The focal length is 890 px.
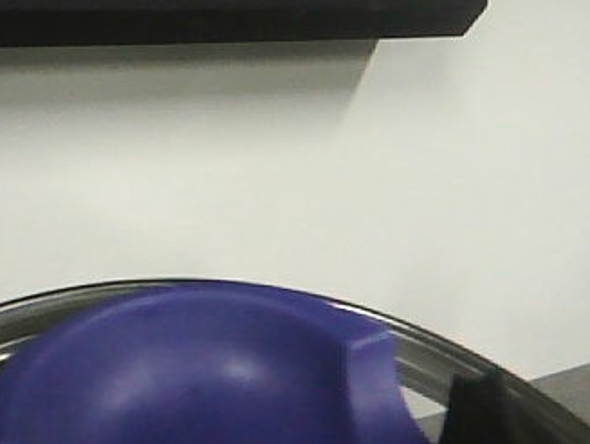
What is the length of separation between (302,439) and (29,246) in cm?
37.5

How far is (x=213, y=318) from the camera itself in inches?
4.44

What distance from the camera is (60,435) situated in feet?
0.32

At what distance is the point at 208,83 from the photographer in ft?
1.56

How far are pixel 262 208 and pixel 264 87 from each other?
75 millimetres

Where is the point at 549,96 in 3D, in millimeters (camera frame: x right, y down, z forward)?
(176, -88, 631)

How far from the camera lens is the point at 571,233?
70.6 cm

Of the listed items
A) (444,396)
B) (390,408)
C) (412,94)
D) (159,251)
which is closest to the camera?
(390,408)

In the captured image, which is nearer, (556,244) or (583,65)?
(583,65)

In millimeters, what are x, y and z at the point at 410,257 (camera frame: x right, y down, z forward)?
(79, 24, 617)

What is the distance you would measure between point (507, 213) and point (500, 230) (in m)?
0.01

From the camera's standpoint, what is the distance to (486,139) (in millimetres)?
612

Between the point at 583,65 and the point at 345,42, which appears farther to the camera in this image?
the point at 583,65

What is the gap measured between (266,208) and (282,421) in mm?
426

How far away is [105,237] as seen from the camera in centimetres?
47.7

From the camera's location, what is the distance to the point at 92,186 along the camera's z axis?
46.0 cm

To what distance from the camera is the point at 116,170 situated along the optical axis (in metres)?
0.47

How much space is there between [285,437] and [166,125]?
38.1 centimetres

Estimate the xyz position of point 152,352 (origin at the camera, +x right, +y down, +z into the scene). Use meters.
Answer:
(-0.018, 0.016, 0.109)

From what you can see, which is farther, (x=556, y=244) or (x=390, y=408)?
(x=556, y=244)

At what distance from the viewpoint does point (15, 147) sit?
42.9 cm

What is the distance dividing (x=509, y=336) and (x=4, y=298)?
1.352ft

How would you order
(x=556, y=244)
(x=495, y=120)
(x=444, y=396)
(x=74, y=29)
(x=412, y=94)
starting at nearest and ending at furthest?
(x=444, y=396) < (x=74, y=29) < (x=412, y=94) < (x=495, y=120) < (x=556, y=244)
